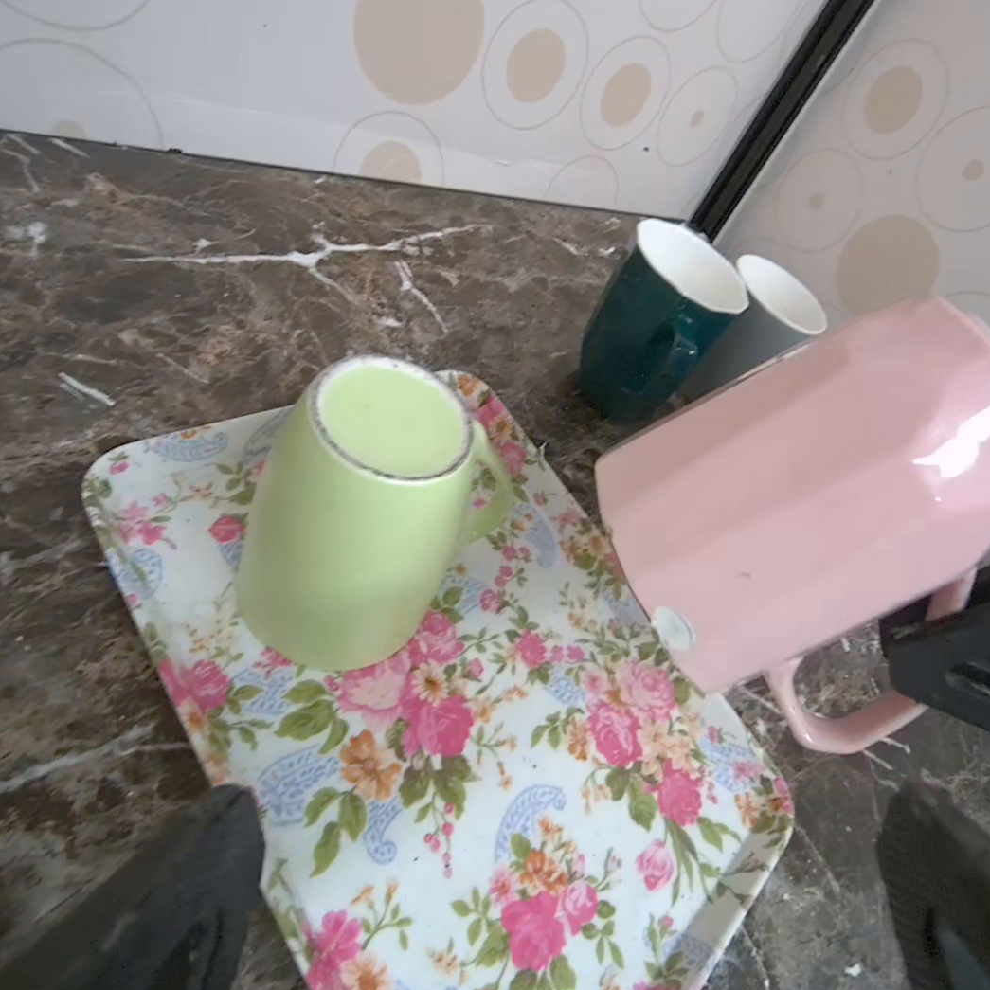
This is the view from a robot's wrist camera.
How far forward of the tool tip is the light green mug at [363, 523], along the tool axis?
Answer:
11.5 centimetres
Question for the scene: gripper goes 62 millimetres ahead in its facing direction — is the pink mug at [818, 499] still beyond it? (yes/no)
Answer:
Yes
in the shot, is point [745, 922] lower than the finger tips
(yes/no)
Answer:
Yes
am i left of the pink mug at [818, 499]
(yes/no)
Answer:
Yes
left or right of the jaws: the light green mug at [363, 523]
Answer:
Left
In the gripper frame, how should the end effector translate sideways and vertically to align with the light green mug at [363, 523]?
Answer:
6.7 centimetres left, 2.3 centimetres down
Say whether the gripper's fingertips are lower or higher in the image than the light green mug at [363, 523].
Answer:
Lower
